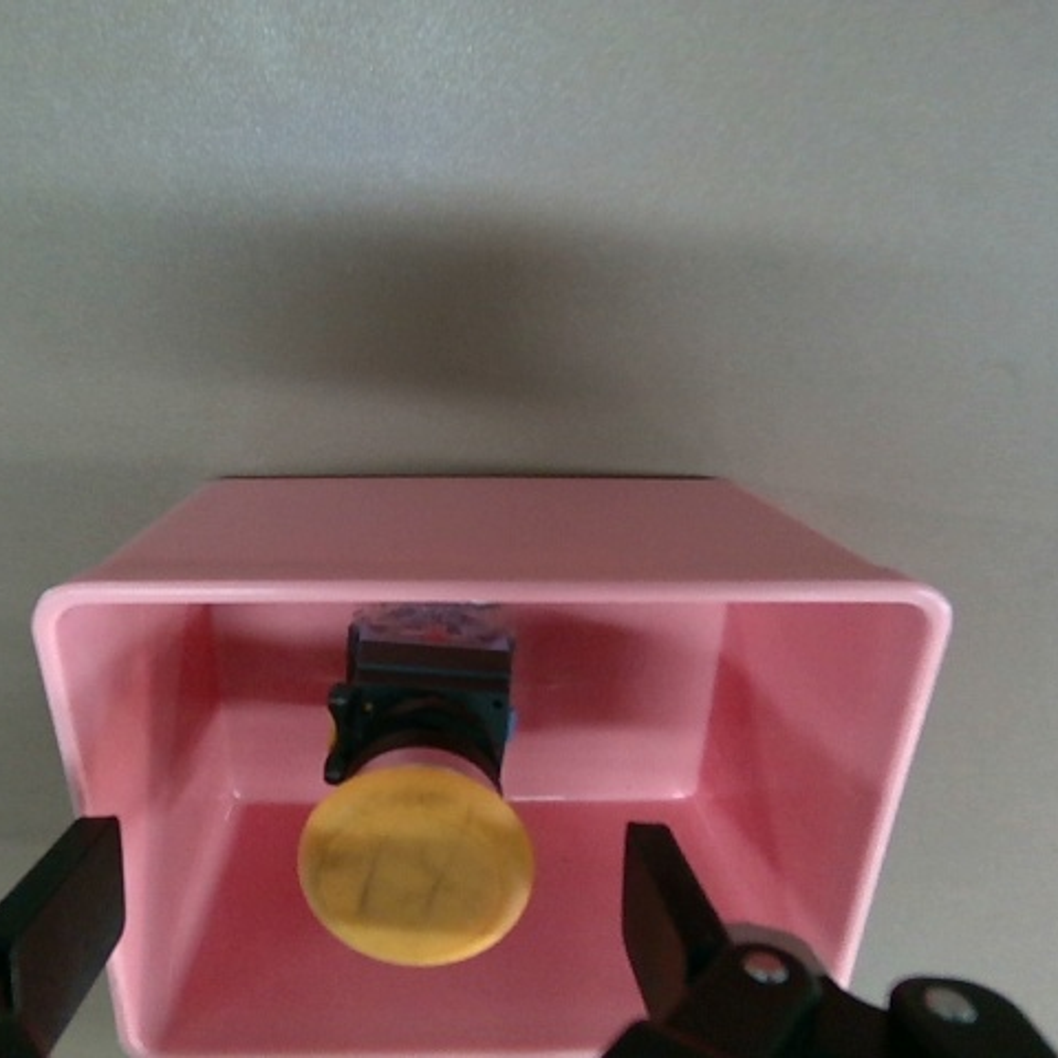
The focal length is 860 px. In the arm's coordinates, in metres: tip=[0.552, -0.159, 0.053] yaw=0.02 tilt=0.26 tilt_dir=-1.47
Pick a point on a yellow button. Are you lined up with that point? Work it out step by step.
Yellow button: pixel (415, 858)
Where the gripper would land: (381, 842)
Error right in the image ≈ 0.006 m
Error up in the image ≈ 0.020 m
Image right, in the arm's axes = (cos(yaw), sin(yaw)) = (cos(0.02), sin(0.02)) = (1.000, 0.020)
Image up, in the arm's axes = (-sin(yaw), cos(yaw)) = (-0.020, 1.000)
Move = error right * image right + error up * image up = 0.006 * (1.000, 0.020) + 0.020 * (-0.020, 1.000) = (0.006, 0.020) m
Target = tip + move = (0.552, -0.159) + (0.006, 0.020) = (0.558, -0.139) m
Length of the move = sqrt(0.006^2 + 0.020^2) = 0.021 m
Lined up (within 0.02 m)? 0.021 >= 0.02, so no
